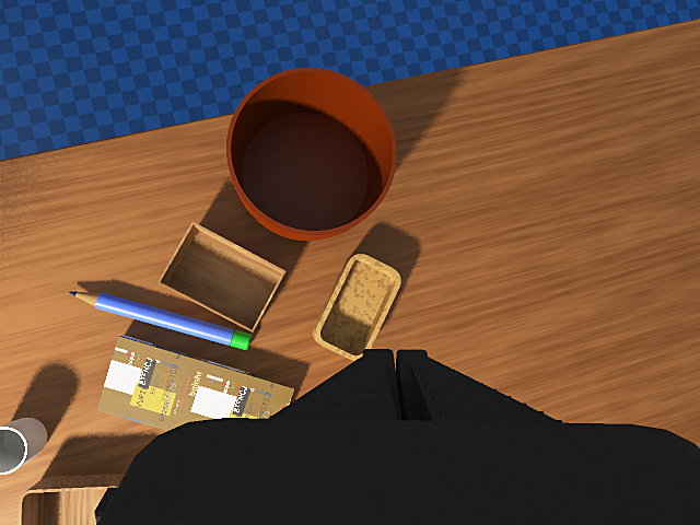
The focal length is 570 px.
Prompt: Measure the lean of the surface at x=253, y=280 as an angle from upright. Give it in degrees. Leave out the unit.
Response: 90

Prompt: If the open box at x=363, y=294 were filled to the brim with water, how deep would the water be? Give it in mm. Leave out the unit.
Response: 20

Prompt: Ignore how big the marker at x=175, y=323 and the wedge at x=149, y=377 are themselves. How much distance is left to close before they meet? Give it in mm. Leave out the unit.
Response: 14

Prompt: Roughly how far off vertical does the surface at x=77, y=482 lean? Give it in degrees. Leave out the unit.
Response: 1

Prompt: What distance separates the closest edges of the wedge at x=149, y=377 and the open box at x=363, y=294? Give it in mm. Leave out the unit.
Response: 38

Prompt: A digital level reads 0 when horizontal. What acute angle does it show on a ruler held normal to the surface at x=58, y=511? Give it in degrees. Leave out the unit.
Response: 90

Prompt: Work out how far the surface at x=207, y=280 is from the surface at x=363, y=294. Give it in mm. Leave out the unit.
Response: 122

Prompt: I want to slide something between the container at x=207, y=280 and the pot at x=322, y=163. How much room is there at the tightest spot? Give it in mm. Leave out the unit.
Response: 21

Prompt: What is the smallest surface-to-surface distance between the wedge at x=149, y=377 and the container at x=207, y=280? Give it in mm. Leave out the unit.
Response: 31

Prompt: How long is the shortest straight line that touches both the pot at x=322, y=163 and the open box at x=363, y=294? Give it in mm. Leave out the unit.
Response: 20

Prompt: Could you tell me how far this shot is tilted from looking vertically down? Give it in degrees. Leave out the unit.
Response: 10

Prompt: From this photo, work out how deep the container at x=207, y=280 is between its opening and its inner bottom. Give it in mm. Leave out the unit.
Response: 29

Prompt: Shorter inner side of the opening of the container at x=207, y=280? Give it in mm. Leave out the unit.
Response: 48

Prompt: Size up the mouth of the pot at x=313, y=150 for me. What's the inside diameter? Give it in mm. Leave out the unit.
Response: 109

